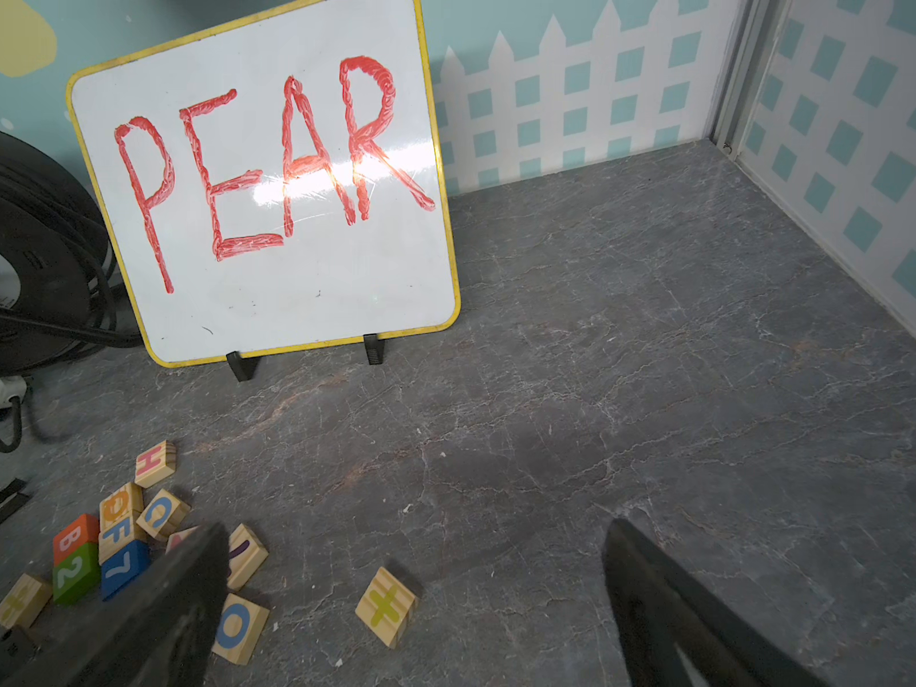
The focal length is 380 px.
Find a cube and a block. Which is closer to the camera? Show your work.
Cube: at (129, 561), depth ≈ 30.9 cm
Block: at (389, 602), depth ≈ 24.6 cm
Comparison: 24.6 < 30.9
Closer to the camera: block
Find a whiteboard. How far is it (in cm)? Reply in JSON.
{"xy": [328, 277], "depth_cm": 38.2}
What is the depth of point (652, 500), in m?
0.258
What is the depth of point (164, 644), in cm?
6.7
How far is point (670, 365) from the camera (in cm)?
31.5
